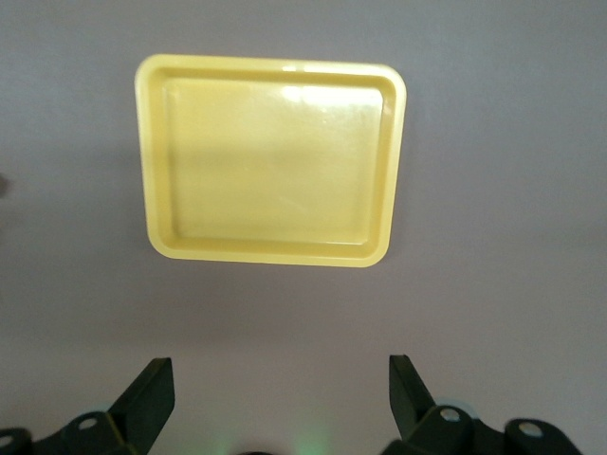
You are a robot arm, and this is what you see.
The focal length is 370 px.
Find the distance between the surface at [487, 44] and the camera.
450 millimeters
What depth would a depth sensor at the camera report for the surface at [571, 399]?
607 millimeters
camera to the surface at [243, 274] distance pls
550 millimeters
